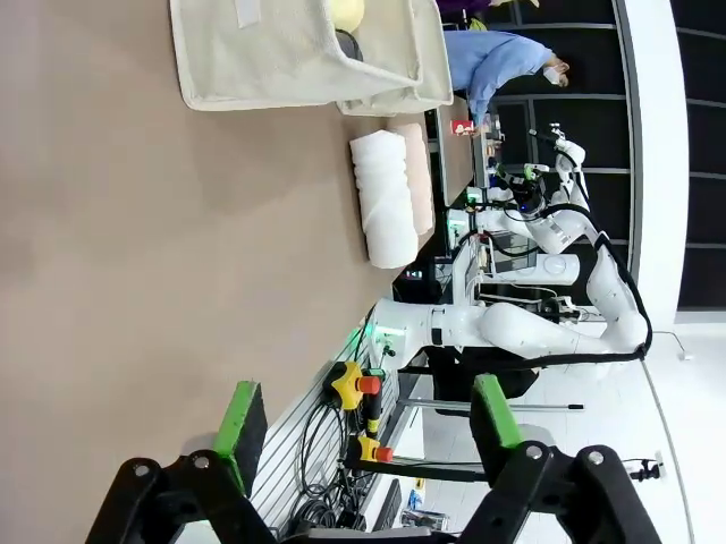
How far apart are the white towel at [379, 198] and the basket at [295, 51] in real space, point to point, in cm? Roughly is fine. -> 35 centimeters.
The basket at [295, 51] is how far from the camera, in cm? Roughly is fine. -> 25 centimeters.
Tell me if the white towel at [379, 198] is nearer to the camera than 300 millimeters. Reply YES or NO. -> NO.
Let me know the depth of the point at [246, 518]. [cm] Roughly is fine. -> 8 centimeters.
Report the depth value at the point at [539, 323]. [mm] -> 921 millimeters.
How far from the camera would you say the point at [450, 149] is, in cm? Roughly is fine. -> 213 centimeters.
